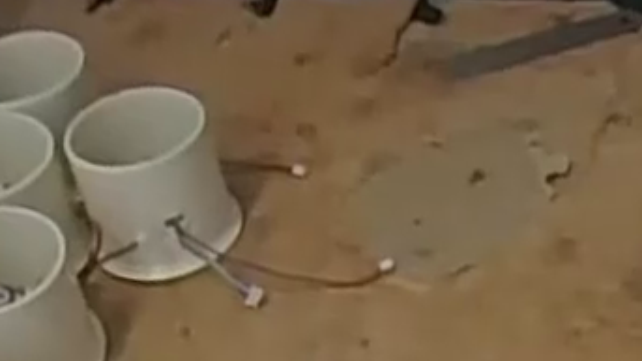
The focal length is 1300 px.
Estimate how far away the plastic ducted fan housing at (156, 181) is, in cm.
47.8
